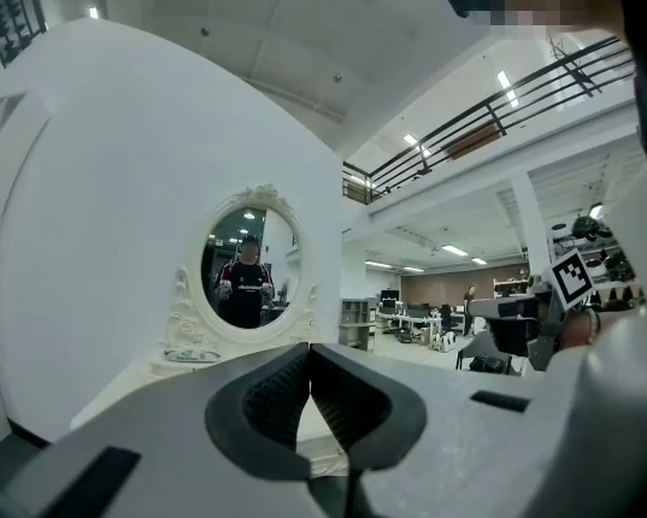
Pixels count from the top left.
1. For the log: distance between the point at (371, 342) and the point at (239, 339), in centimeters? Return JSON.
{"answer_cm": 393}
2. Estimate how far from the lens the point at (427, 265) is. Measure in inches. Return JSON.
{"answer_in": 211}
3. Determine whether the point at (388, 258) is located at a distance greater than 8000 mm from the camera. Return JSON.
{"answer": false}
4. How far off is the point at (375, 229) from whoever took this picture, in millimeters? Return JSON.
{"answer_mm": 3385}
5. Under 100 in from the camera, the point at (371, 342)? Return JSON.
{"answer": false}
